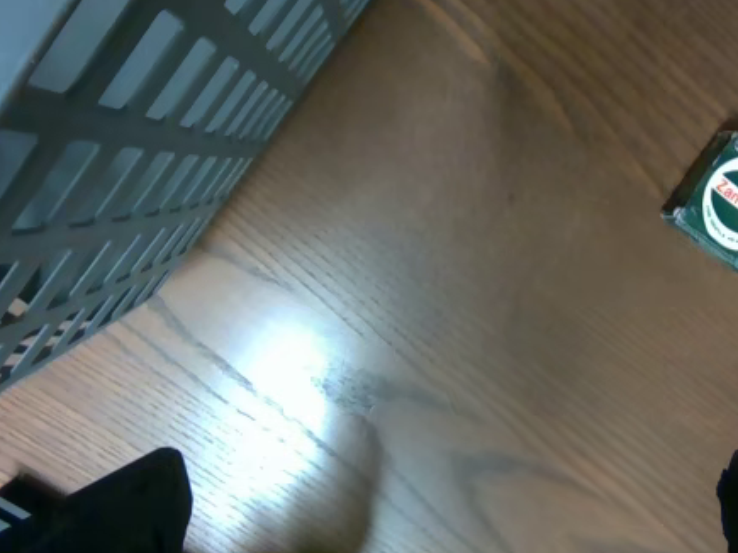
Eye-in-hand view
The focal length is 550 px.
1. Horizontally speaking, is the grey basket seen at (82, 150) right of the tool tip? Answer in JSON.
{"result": false}
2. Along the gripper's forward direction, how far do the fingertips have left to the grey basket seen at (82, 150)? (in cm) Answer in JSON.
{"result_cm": 7.2}
